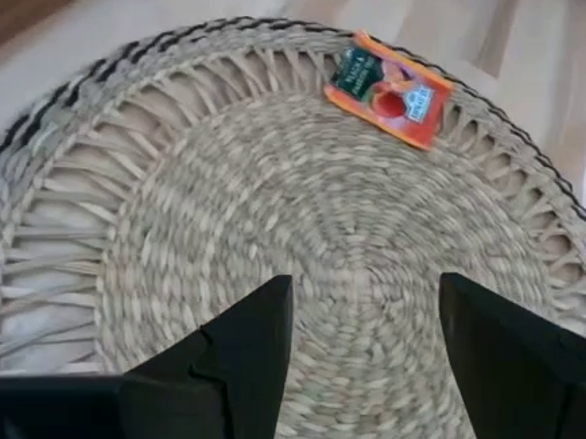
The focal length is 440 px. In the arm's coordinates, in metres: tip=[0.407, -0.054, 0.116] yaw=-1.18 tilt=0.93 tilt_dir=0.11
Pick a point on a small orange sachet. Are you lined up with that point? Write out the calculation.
Small orange sachet: pixel (383, 86)
Spot straight below the gripper: (268, 375)
Gap right in the picture ≈ 0.057 m
Gap up in the picture ≈ 0.180 m
Picture right, in the arm's axes = (cos(yaw), sin(yaw)) = (cos(-1.18), sin(-1.18)) = (0.381, -0.925)
Picture up, in the arm's axes = (-sin(yaw), cos(yaw)) = (0.925, 0.381)
Move = gap right × picture right + gap up × picture up = 0.057 × (0.381, -0.925) + 0.180 × (0.925, 0.381) = (0.188, 0.016) m
Goal = tip + move = (0.407, -0.054) + (0.188, 0.016) = (0.595, -0.038) m
Length of the move = √(0.188² + 0.016²) = 0.189 m
Lined up (within 0.02 m)? 0.189 ≥ 0.02, so no
